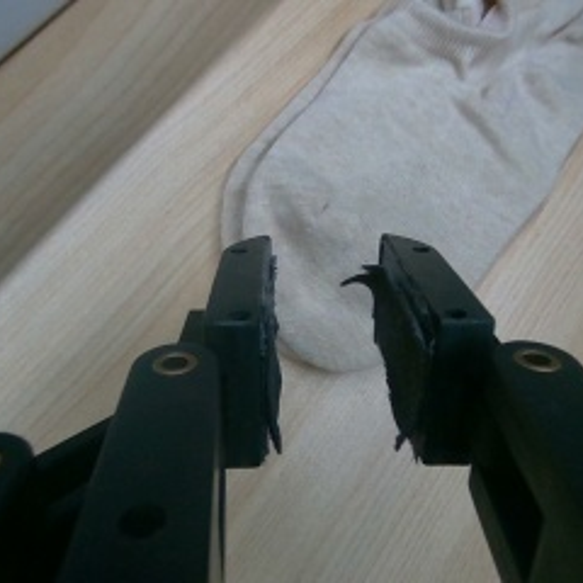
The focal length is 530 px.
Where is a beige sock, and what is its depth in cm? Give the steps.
Pixel: (416, 149)
Edges: (325, 66), (514, 234)
Size in the image = √((514 − 325)² + (234 − 66)²) = 253 px
True size ≈ 9.0 cm
Distance from the camera = focal length × true size ÷ size in the image = 530 × 9.0 ÷ 253 = 18.9 cm
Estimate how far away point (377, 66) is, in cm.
18.8
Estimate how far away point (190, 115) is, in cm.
16.8
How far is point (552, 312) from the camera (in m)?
0.187
